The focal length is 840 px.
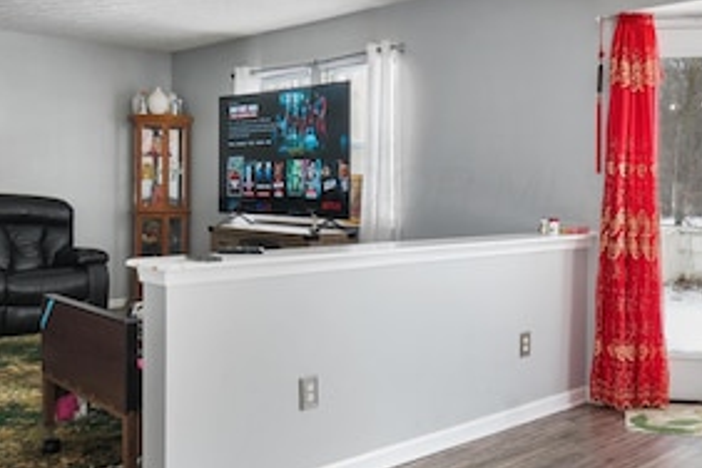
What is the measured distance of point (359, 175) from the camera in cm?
601

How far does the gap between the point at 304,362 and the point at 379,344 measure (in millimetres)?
370

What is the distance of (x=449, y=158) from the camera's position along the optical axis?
525 centimetres

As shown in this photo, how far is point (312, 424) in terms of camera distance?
10.7 ft

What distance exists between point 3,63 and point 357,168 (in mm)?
3214

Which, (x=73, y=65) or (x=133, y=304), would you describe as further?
(x=73, y=65)

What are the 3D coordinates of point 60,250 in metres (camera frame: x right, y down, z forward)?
(-2.27, 0.11, 7.06)

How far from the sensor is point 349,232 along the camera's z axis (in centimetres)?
597

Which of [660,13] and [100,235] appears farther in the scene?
[100,235]

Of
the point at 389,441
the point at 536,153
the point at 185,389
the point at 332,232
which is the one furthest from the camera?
the point at 332,232

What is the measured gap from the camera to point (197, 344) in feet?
9.62

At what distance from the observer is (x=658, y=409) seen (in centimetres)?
418

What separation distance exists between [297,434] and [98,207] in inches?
201

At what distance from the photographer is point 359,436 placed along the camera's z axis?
3.41 metres

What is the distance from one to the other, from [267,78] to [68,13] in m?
1.53

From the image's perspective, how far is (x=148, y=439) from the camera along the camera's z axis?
2.95 m

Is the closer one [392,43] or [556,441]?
[556,441]

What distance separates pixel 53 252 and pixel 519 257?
445cm

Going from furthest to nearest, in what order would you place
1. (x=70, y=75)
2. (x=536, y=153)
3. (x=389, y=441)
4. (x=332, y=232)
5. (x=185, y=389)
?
(x=70, y=75) > (x=332, y=232) > (x=536, y=153) > (x=389, y=441) > (x=185, y=389)

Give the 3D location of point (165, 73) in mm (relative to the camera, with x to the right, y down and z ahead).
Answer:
(-1696, -1507, 8035)

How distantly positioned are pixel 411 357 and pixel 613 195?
4.76 ft

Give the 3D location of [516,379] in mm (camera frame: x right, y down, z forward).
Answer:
(808, 701, 4038)

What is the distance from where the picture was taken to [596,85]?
4347mm
